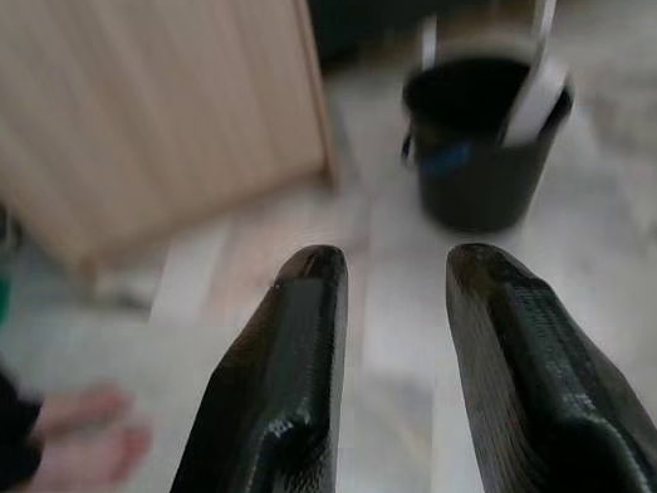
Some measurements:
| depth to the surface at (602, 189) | 102 cm. |
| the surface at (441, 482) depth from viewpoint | 73 cm. |
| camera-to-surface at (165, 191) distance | 96 cm. |
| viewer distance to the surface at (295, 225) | 107 cm. |
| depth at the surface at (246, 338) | 7 cm. |
